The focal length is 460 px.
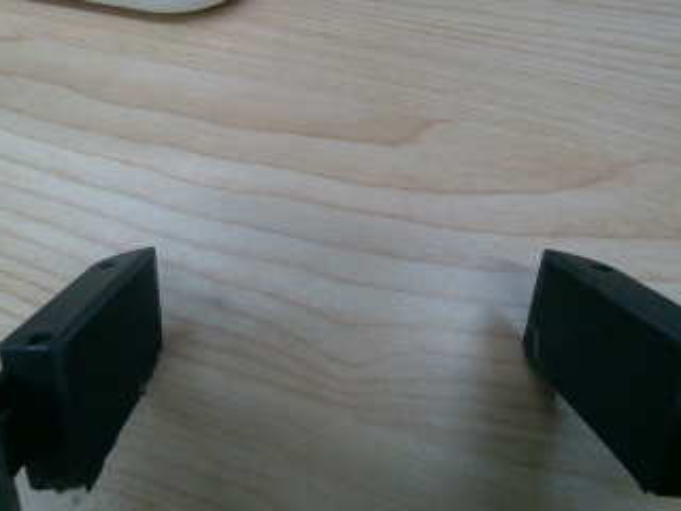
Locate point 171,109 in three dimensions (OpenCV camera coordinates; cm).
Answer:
(-4.9, -4.2, 13.0)

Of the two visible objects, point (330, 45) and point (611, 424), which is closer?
point (611, 424)

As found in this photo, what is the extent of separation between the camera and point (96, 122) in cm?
12.6

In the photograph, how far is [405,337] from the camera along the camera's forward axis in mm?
104

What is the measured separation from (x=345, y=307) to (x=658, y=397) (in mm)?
58

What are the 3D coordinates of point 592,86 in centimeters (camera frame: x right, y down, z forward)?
(7.5, -5.1, 14.5)

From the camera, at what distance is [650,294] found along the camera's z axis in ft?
0.246

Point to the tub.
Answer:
(156, 7)

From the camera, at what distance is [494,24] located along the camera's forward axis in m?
0.156

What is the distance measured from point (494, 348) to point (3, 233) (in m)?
0.121

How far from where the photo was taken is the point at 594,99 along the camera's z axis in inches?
5.61

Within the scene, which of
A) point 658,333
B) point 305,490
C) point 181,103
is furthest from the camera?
point 181,103

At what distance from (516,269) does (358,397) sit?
4.9cm

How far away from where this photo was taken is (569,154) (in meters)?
0.132

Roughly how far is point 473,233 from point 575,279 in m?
0.039

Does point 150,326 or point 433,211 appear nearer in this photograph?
point 150,326

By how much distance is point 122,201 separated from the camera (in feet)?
0.378

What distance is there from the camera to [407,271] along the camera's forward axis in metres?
0.111
